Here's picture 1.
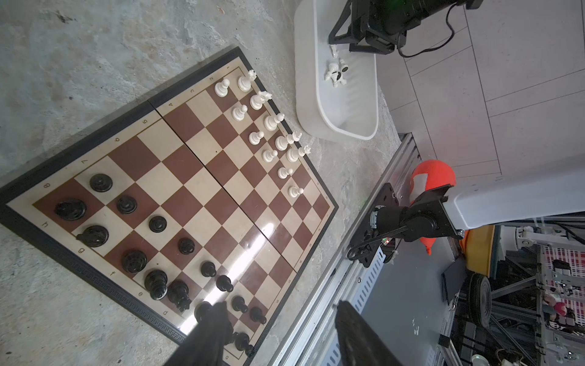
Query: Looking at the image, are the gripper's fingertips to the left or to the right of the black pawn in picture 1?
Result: right
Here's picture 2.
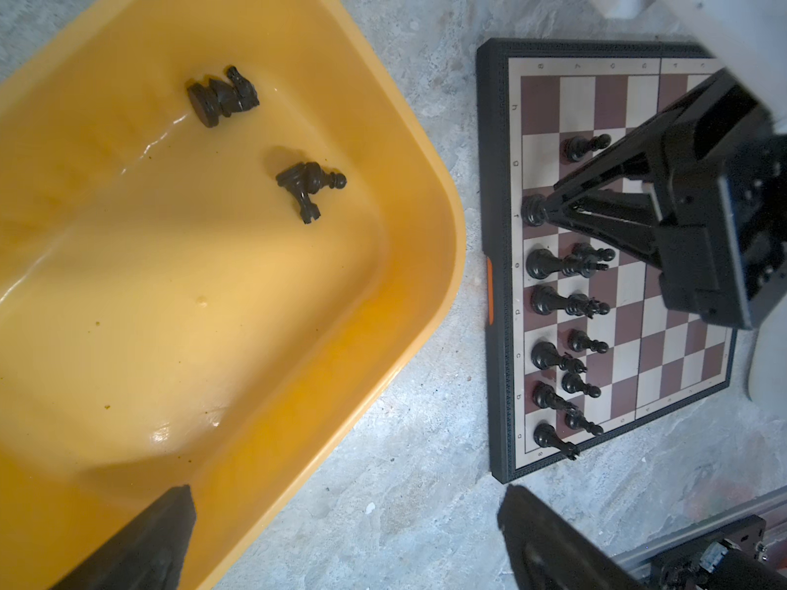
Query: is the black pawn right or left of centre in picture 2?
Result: right
